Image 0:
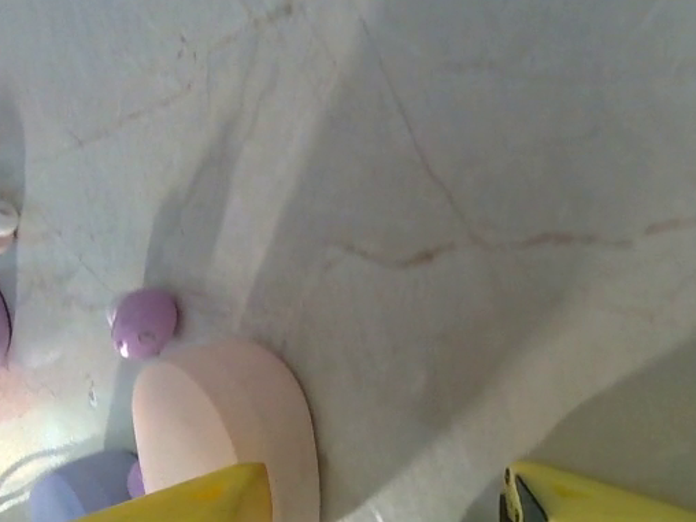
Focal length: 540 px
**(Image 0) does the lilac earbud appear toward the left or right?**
left

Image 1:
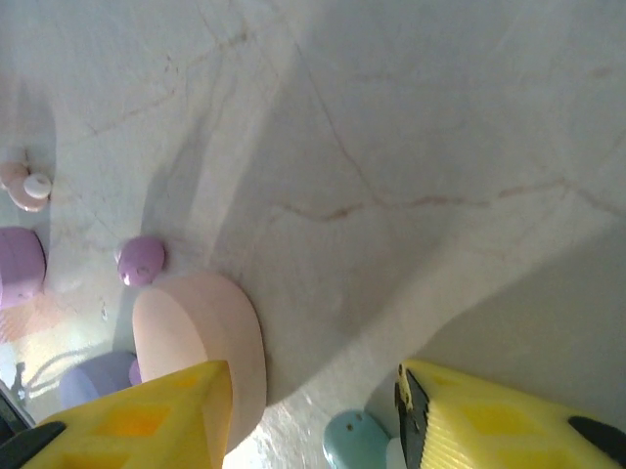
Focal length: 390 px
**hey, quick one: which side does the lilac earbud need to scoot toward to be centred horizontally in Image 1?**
right

